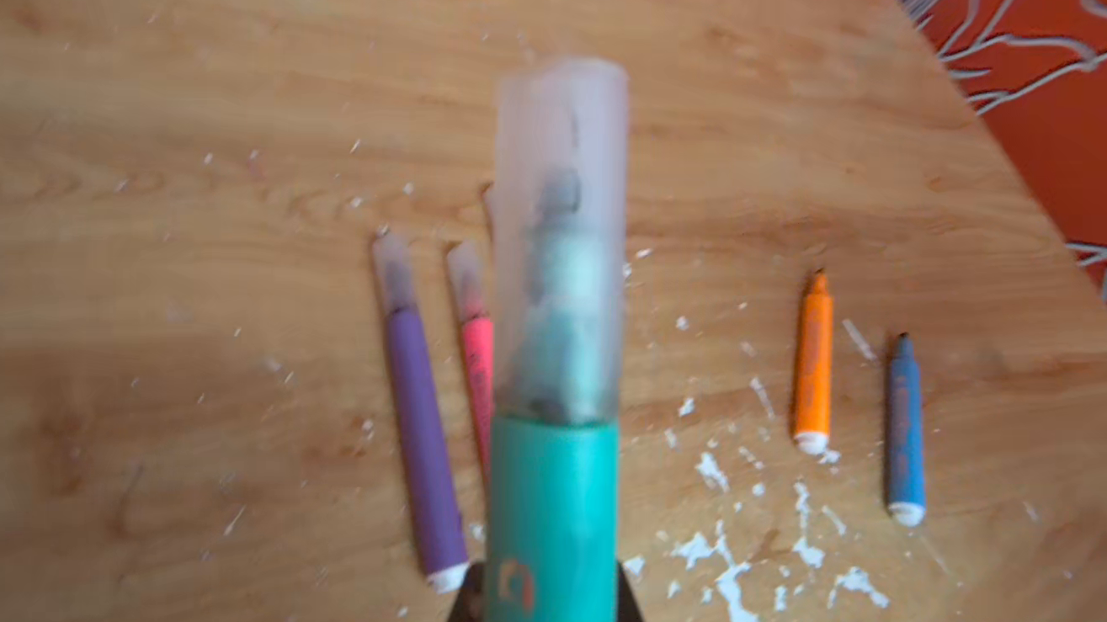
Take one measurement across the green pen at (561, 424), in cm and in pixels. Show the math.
Actual span: about 1.3 cm
Opposite edges: (493, 423), (617, 426)
Apparent span = sqrt((617 - 493)^2 + (426 - 423)^2) = 124 px
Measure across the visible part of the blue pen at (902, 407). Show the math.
Actual span: about 11.8 cm
Opposite edges: (899, 336), (907, 526)
Apparent span = sqrt((907 - 899)^2 + (526 - 336)^2) = 190 px
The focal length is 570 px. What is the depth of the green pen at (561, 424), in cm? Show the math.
Depth = focal length * actual span / apparent span = 570 * 1.3 / 124 = 6.0 cm
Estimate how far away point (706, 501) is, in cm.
26.5
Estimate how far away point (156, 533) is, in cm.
18.0
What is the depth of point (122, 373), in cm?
19.7
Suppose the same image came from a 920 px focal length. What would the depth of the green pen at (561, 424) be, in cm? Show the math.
Depth = focal length * actual span / apparent span = 920 * 1.3 / 124 = 9.6 cm
